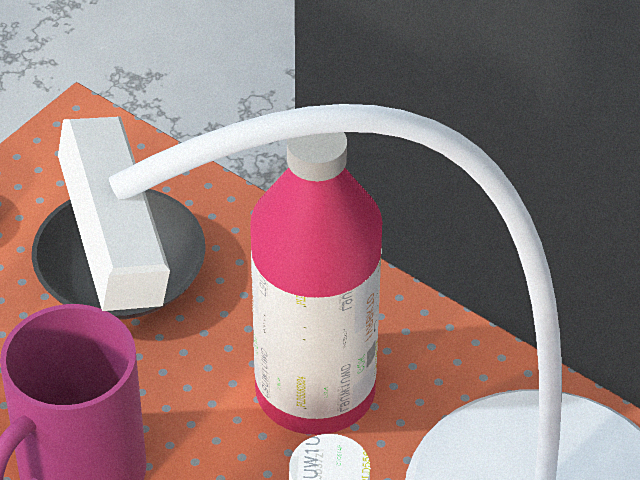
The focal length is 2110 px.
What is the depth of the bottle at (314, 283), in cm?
111.3
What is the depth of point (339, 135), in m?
1.051
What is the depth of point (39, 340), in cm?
111.7
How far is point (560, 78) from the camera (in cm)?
143.6
